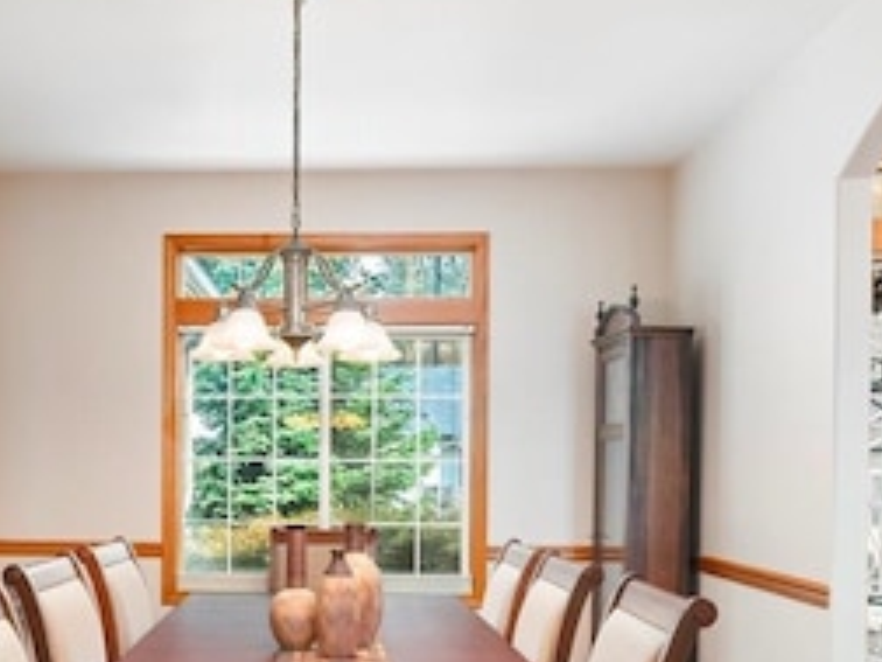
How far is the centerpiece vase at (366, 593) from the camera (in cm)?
255.0
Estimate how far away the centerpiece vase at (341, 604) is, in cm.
251.2
